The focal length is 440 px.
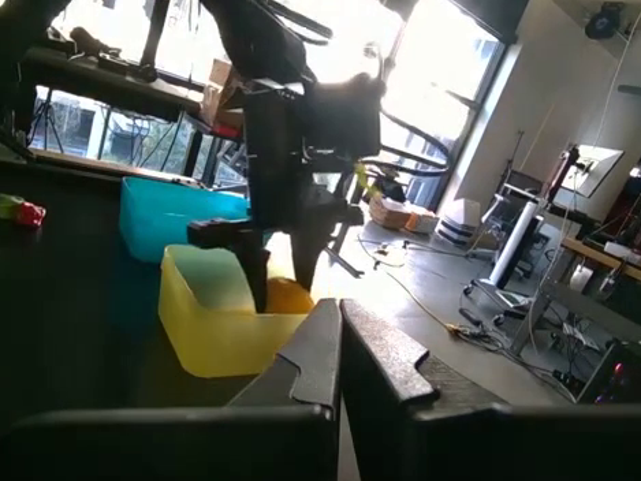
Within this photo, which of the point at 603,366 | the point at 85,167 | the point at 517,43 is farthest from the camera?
the point at 517,43

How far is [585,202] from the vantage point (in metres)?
2.896

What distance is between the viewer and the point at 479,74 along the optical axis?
14.898 feet

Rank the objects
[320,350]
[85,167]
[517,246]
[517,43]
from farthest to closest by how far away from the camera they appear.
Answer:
1. [517,43]
2. [517,246]
3. [85,167]
4. [320,350]

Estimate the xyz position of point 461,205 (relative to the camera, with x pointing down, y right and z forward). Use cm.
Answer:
(-40.0, 161.4, 516.1)

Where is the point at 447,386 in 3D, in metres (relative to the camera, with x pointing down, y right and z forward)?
(0.021, 0.018, 0.064)

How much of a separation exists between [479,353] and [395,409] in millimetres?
2879

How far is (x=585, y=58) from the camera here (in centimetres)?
476.9

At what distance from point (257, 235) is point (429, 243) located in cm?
470.0

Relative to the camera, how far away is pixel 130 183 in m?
0.588

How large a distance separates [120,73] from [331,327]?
3.787 ft

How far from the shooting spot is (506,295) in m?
3.665

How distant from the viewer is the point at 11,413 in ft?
0.879

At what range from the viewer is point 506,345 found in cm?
301.2

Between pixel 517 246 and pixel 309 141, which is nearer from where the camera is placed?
pixel 309 141

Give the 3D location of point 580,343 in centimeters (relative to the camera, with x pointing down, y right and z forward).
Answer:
(69.5, 174.6, 302.7)

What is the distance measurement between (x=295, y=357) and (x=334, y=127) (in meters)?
0.349

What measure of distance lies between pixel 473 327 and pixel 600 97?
138.25 inches

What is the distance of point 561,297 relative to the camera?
2.866 m

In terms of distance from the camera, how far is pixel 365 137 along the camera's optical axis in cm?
39.9

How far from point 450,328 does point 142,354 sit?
276.8cm

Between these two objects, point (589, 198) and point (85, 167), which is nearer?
point (85, 167)

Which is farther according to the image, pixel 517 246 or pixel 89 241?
pixel 517 246
